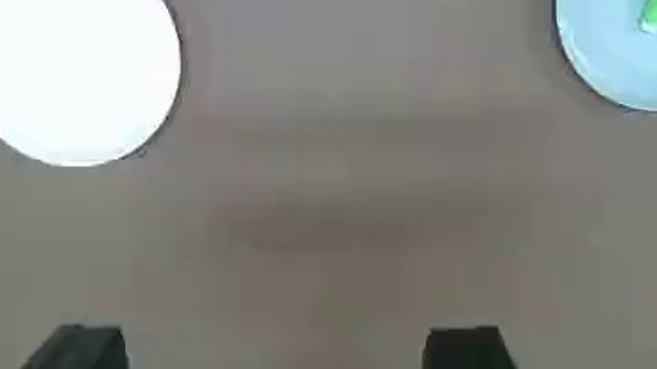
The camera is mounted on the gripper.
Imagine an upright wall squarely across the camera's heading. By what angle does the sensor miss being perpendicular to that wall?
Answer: Roughly 15 deg.
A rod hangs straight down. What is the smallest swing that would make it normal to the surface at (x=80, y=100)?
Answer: Roughly 1 deg.
